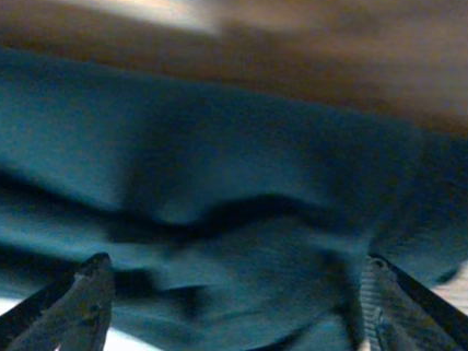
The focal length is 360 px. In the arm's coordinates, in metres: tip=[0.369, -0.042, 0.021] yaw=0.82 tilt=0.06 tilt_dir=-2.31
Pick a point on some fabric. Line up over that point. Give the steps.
Fabric: pixel (66, 160)
Where the gripper would land: (238, 251)
Gap right in the picture ≈ -0.051 m
Gap up in the picture ≈ 0.026 m
Picture right, in the arm's axes = (cos(yaw), sin(yaw)) = (cos(0.82), sin(0.82)) = (0.682, 0.731)
Picture up, in the arm's axes = (-sin(yaw), cos(yaw)) = (-0.731, 0.682)
Move = gap right × picture right + gap up × picture up = -0.051 × (0.682, 0.731) + 0.026 × (-0.731, 0.682) = (-0.054, -0.020) m
Goal = tip + move = (0.369, -0.042) + (-0.054, -0.020) = (0.315, -0.062) m
Length of the move = √((-0.054)² + (-0.020)²) = 0.058 m
Already lined up (within 0.02 m)? 0.058 ≥ 0.02, so no
